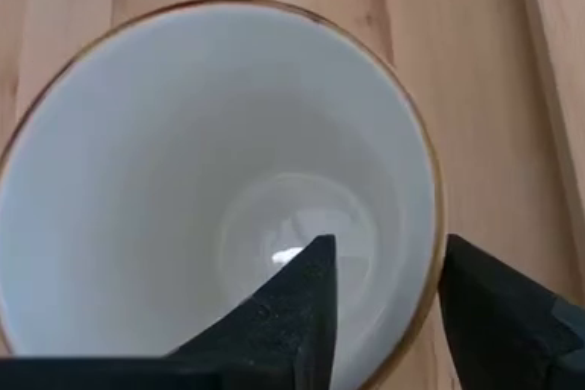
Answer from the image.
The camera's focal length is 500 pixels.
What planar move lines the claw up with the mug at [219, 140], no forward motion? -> left: 46 mm, then up: 15 mm
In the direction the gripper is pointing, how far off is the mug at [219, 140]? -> roughly 36 mm
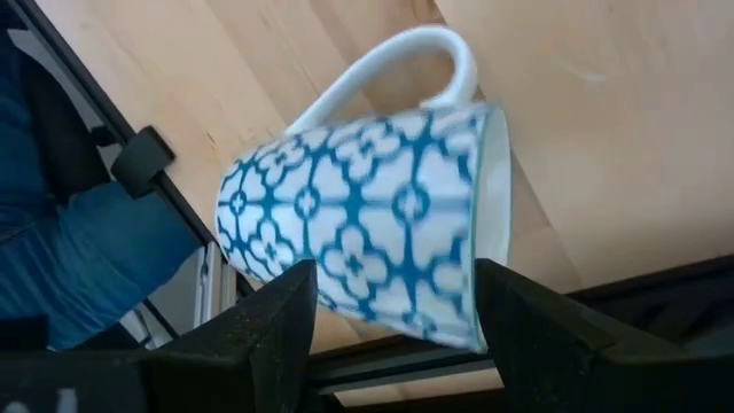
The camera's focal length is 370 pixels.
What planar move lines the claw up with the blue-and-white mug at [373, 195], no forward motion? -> left: 8 mm, then up: 21 mm
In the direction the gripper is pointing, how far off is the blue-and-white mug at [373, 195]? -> roughly 8 mm
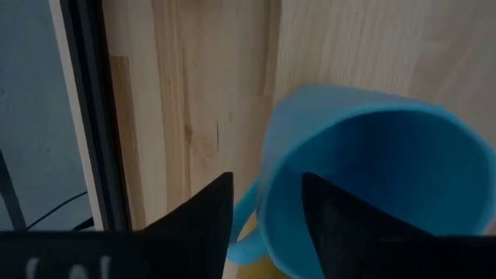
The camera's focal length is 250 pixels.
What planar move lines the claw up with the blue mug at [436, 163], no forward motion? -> right: 71 mm, then up: 10 mm
